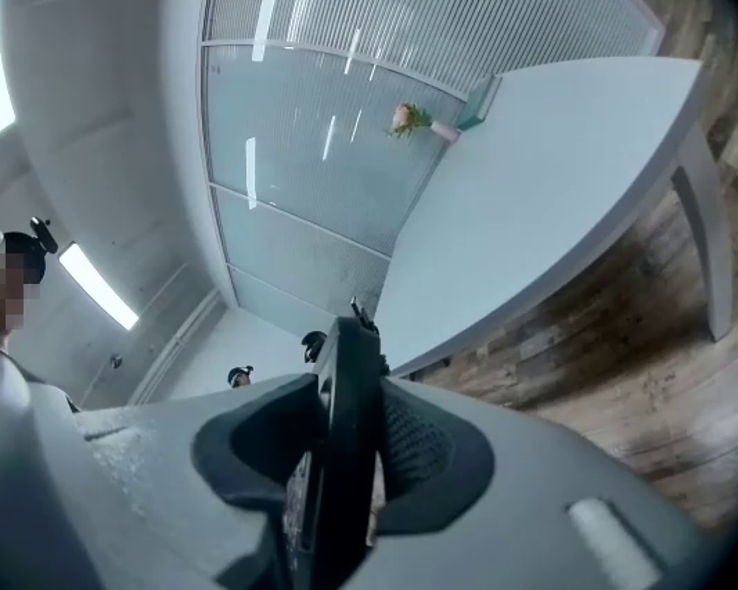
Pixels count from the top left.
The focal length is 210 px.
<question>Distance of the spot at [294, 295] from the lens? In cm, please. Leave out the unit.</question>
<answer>237</answer>
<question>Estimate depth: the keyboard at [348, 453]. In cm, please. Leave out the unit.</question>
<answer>8</answer>
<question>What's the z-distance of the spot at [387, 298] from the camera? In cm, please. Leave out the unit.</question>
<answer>95</answer>
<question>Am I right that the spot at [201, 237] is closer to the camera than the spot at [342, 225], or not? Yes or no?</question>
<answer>No.</answer>
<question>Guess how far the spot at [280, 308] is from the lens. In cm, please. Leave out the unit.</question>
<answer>270</answer>
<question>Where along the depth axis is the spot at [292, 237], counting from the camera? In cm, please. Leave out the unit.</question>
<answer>169</answer>
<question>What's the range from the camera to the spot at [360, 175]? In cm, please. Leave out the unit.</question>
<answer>116</answer>
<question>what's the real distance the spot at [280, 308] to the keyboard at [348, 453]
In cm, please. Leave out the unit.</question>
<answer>288</answer>
